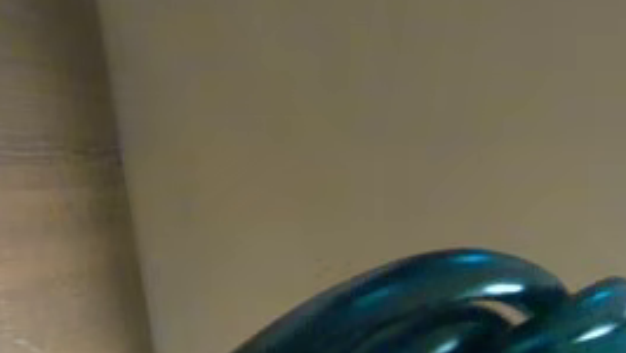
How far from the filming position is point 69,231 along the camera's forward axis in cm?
72.5

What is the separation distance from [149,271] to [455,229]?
0.335 meters

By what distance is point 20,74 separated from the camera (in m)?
0.693

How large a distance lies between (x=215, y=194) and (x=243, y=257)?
0.074 meters

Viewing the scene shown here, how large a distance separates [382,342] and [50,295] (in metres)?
0.643

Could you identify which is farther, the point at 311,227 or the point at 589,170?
the point at 311,227

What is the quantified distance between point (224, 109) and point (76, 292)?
0.246 meters

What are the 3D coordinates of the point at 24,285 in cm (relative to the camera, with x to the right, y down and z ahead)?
(-24.0, 9.2, 64.4)

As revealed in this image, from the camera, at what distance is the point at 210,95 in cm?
83.2

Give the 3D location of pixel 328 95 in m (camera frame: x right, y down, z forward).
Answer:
(0.017, -0.082, 0.804)

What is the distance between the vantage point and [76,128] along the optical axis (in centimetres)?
76.7

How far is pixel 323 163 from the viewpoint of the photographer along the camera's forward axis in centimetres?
80.4

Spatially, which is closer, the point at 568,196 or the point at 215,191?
the point at 568,196

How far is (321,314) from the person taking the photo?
90 mm

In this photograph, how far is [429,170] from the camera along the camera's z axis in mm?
779

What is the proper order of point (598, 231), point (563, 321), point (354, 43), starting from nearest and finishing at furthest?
point (563, 321) → point (598, 231) → point (354, 43)

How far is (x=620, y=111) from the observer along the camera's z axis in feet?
2.425

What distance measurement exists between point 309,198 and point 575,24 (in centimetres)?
31.5

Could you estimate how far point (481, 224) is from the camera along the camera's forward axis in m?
0.766

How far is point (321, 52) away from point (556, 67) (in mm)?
236

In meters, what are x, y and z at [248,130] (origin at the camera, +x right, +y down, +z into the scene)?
(-0.067, -0.046, 0.822)

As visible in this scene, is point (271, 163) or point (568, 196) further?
point (271, 163)

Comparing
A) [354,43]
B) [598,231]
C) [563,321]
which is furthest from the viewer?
[354,43]
